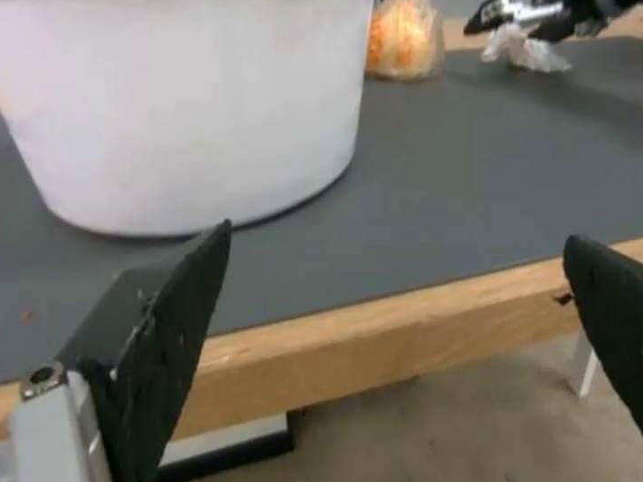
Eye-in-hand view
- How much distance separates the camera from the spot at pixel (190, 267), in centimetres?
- The distance between the lens and the spot at pixel (190, 267) is 10.6 cm.
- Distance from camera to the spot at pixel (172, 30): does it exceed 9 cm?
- Yes
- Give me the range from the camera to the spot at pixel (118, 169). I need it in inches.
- From where the picture was taken, the spot at pixel (118, 169) is about 7.7 in away.
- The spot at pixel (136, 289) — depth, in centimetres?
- In this image, the depth of the spot at pixel (136, 289) is roughly 9.6 cm.
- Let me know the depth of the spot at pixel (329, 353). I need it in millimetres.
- The depth of the spot at pixel (329, 353) is 166 mm.
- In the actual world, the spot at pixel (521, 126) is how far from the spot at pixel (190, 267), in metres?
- Measured point to point, the spot at pixel (521, 126) and the spot at pixel (190, 267) are 0.287 m apart.
